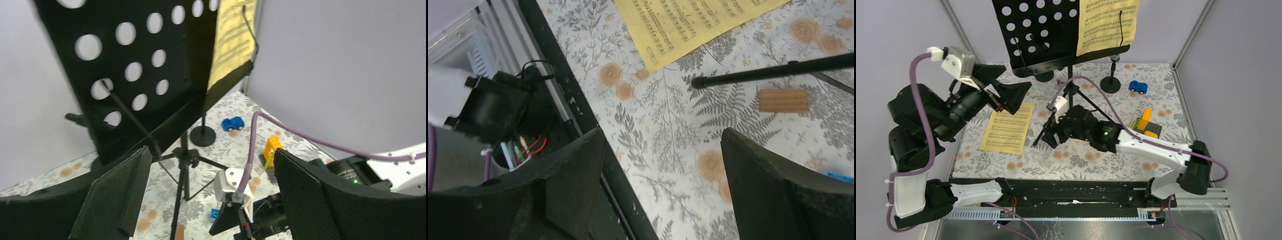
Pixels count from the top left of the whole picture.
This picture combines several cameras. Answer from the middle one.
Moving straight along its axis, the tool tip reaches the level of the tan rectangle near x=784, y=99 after 145 mm.
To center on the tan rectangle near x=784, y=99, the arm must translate right.
